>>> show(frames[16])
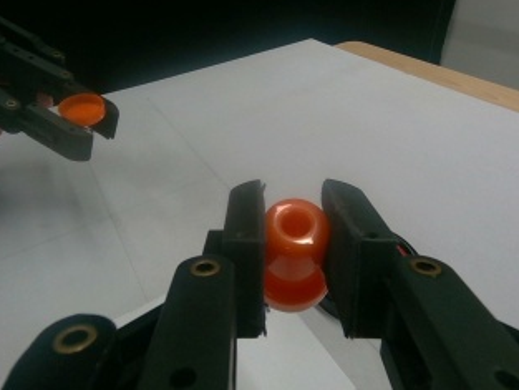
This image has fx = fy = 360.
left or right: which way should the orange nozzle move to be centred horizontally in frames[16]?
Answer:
right
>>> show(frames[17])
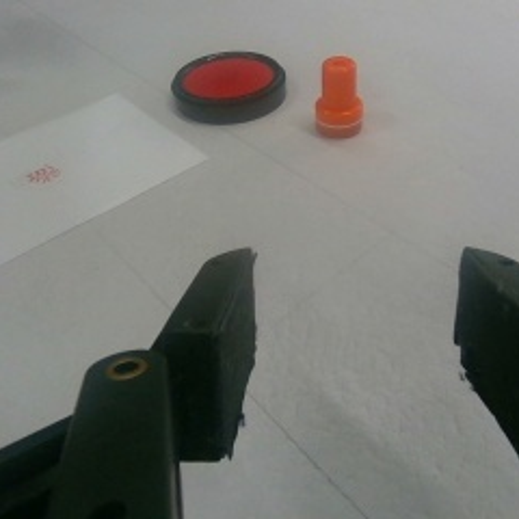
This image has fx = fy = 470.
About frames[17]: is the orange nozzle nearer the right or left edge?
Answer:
right
